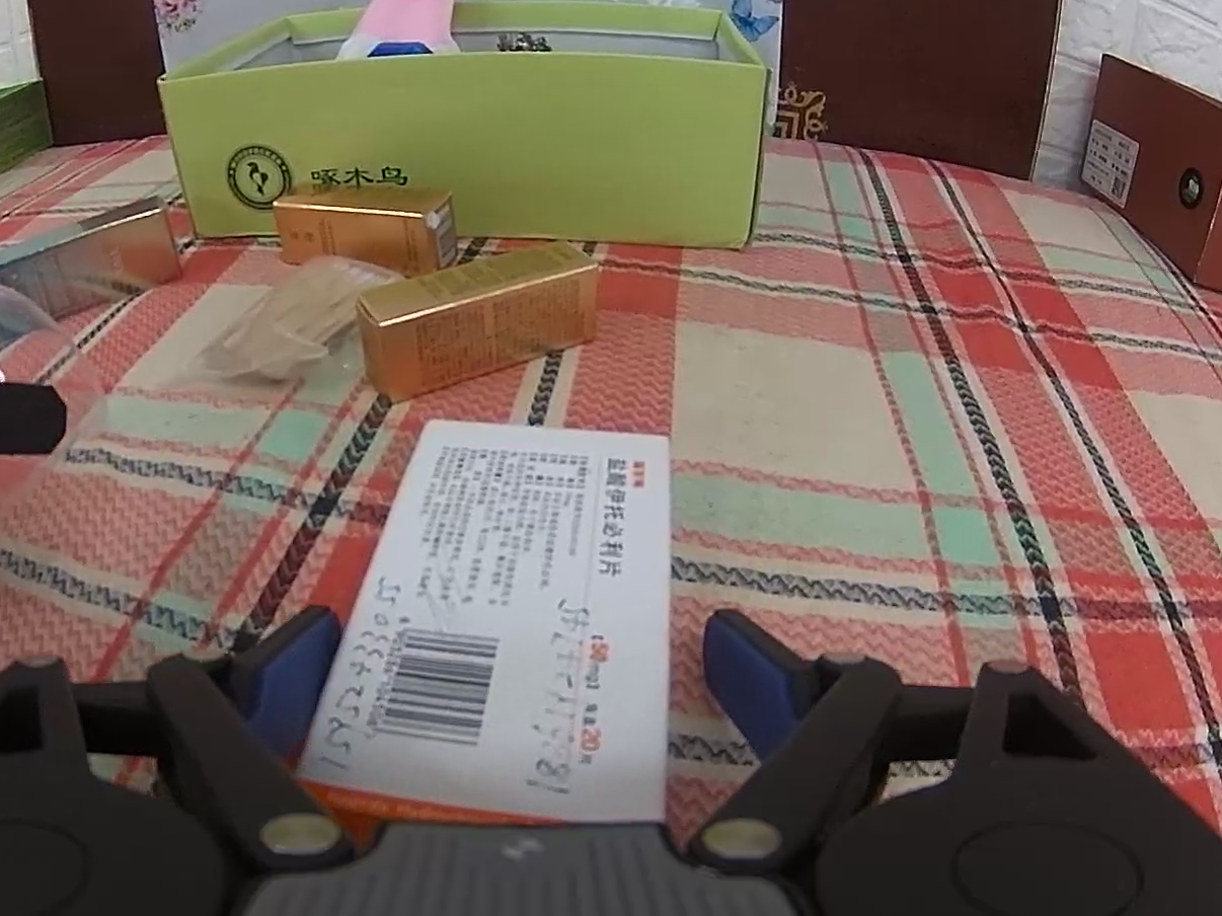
Operator: So how long's the brown box seen at (442, 328) in centimetres?
Robot: Estimated 8.0 cm.
Operator: Can you estimate how wide the brown box seen at (442, 328) actually is in centimetres?
Robot: About 3.7 cm, judging by the image.
Operator: Compute the norm of the vector from the gold box seen at (391, 228) to the brown box seen at (442, 328). Use centimetres.
Robot: Approximately 8.3 cm.
